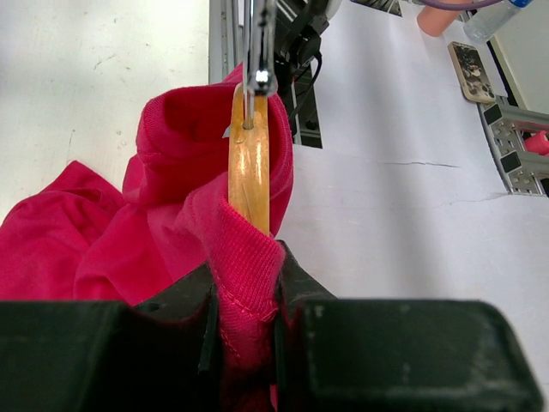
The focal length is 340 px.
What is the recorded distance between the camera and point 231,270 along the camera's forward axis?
8.4cm

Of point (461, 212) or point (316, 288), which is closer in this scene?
point (316, 288)

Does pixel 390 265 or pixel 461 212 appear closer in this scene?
pixel 390 265

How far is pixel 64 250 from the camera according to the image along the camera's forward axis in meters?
0.317

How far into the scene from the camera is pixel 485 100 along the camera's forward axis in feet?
2.186

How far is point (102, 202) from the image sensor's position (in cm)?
34.6

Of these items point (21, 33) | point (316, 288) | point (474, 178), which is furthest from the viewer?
point (474, 178)

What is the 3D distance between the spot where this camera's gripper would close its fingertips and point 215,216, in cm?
5.9

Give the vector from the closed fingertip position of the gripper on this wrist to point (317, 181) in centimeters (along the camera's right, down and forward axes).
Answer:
(7.5, -5.6, 32.5)

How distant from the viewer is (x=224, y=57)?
0.504 m

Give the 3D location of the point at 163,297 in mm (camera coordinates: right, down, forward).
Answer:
(-26, 22, 84)

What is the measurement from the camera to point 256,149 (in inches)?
3.68

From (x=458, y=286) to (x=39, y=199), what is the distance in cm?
54.1

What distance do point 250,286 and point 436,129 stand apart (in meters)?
0.634

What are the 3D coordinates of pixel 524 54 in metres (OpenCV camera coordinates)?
(1.552, -0.935, 2.017)

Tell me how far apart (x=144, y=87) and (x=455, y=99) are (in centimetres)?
58.0

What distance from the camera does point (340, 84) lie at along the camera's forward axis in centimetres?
56.9

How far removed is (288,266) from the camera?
0.356 feet

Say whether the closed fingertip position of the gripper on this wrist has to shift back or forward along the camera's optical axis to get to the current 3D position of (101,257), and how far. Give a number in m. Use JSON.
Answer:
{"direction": "forward", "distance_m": 0.153}

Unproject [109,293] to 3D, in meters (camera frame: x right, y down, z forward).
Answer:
(-0.143, 0.077, 0.302)

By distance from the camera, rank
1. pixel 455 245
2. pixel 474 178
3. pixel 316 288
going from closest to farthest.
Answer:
pixel 316 288 < pixel 455 245 < pixel 474 178

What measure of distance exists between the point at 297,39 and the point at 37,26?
0.329 metres

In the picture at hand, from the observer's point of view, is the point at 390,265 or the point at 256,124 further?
the point at 390,265

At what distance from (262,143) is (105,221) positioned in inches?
11.49

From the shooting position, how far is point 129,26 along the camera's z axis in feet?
1.533

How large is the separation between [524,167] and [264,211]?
27.70 inches

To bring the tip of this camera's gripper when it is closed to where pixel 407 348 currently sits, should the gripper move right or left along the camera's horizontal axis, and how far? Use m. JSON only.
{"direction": "right", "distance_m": 0.018}
